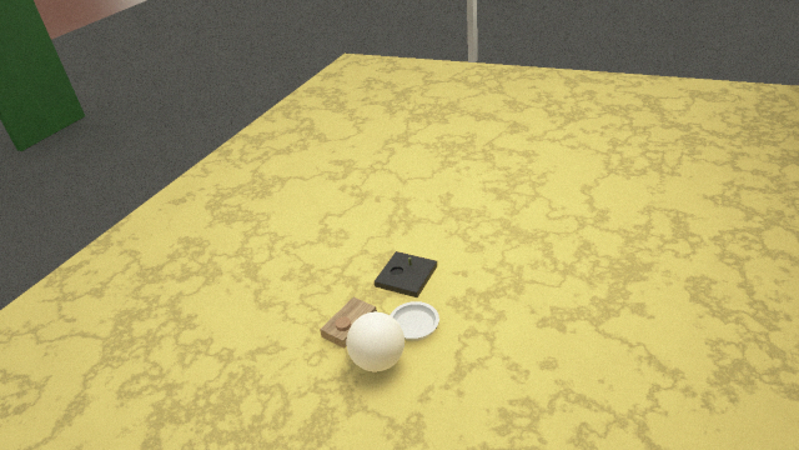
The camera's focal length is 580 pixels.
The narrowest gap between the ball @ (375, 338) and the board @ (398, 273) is 3.2 inches.
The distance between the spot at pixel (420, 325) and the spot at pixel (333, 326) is 4.2 inches.
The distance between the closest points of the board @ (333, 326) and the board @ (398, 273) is 1.6 inches.
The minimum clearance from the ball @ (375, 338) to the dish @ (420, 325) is 0.4 inches.
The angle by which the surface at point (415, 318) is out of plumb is 90 degrees.
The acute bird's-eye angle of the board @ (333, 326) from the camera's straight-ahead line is 40 degrees.
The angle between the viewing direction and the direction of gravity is 54 degrees.
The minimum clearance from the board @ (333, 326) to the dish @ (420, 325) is 0.8 inches.
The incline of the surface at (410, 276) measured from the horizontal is 1 degree.
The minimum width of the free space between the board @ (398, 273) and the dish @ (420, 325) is 0.7 inches.
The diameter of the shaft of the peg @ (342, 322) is 0.7 inches.
